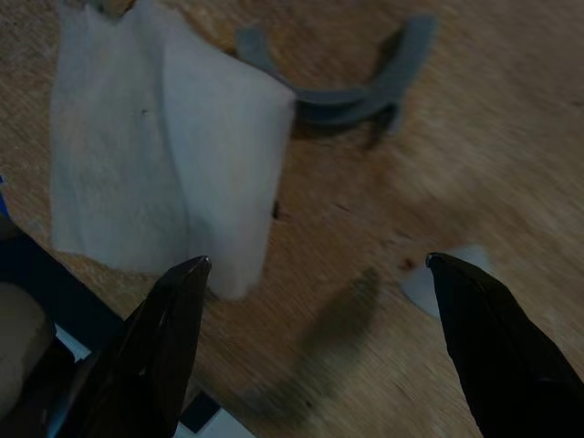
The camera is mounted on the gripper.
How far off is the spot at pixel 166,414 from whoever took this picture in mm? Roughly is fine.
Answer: 72 mm
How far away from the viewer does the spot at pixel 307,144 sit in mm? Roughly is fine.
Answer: 135 mm
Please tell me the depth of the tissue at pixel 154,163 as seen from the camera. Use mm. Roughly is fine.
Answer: 116 mm
